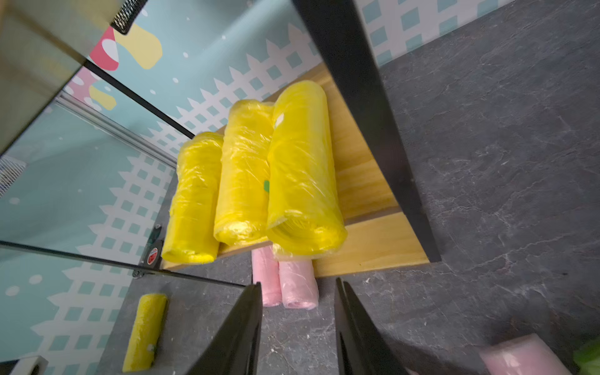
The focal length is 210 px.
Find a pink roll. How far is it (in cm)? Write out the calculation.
Location: (297, 272)
Endpoints: (280, 287), (316, 283)
Span in pixels = sqrt((316 - 280)^2 + (287 - 283)^2) = 36 px
True span ≈ 5.0 cm
Depth = focal length * true span / span in pixels = 210 * 5.0 / 36 = 29.2 cm
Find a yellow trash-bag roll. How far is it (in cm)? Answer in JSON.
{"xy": [190, 242], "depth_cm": 19.1}
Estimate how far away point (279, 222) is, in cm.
12.3
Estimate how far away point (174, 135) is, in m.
0.765
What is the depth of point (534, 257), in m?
0.215
